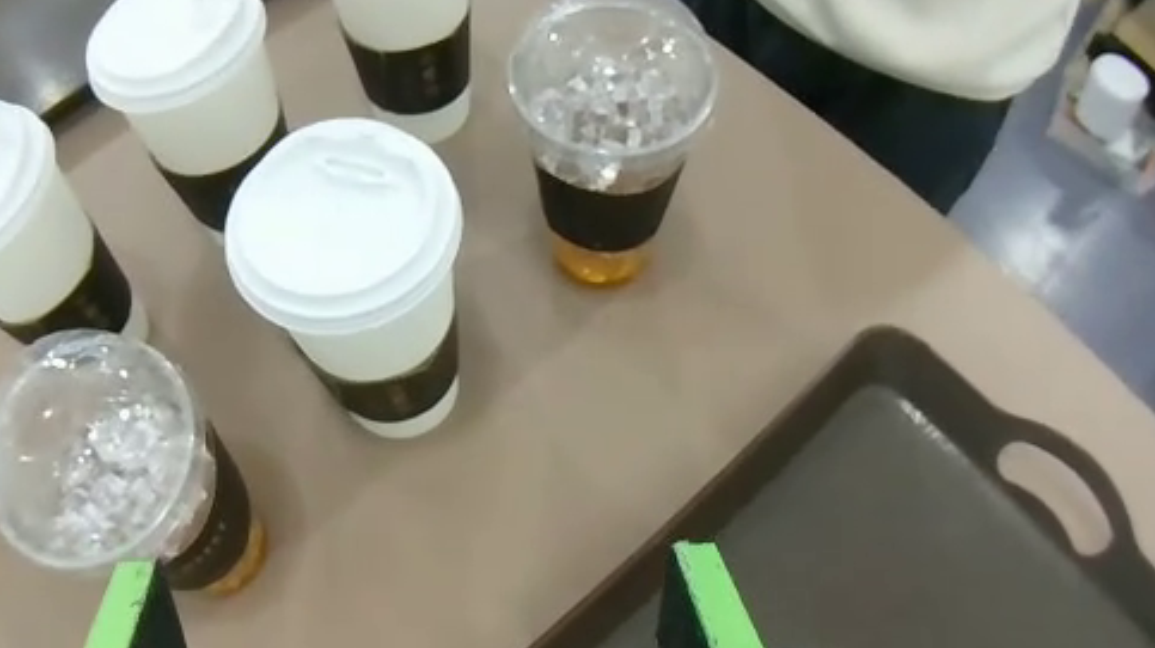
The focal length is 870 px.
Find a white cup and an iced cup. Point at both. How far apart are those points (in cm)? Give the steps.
White cup: pixel (347, 218), depth ≈ 30.8 cm
Iced cup: pixel (613, 70), depth ≈ 33.7 cm
Difference across the image ≈ 11.8 cm
Depth difference = 33.7 - 30.8 = 2.9 cm
Total distance = √(difference across the image² + depth difference²) = √(11.8² + 2.9²) = 12.2 cm
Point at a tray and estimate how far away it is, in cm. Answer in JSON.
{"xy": [883, 553], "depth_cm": 39.7}
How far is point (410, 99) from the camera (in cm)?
49.5
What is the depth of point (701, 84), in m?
0.353
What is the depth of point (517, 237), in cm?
49.8
